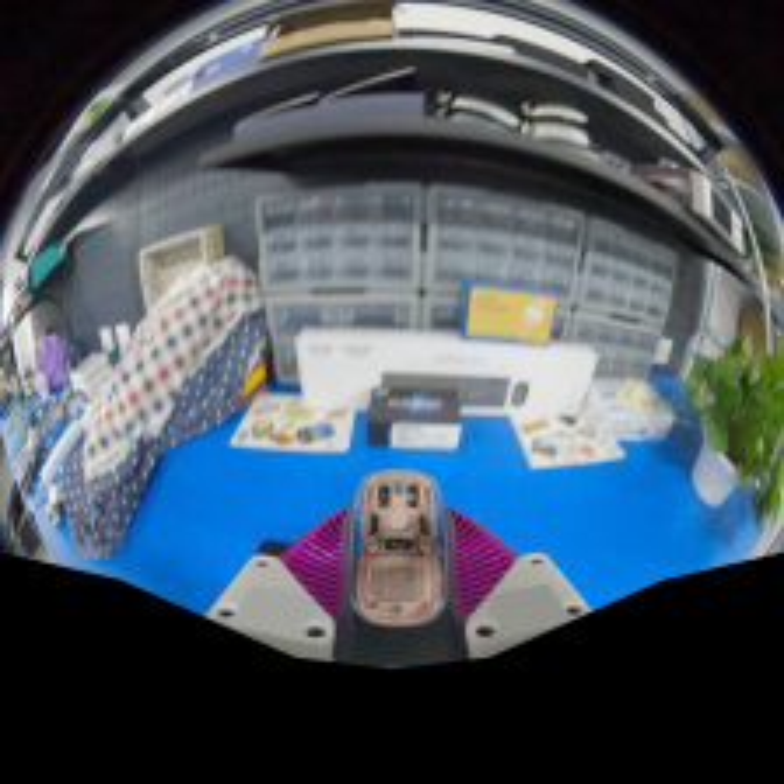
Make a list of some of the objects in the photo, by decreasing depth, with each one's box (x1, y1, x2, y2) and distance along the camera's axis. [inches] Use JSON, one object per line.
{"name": "sticker sheet", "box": [231, 392, 354, 455], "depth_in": 21.0}
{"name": "white keyboard box", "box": [298, 329, 598, 416], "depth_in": 20.3}
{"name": "sticker sheet", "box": [511, 416, 626, 469], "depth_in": 18.8}
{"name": "small black box", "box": [368, 388, 462, 452], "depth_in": 18.1}
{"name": "yellow box", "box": [462, 284, 556, 343], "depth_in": 17.5}

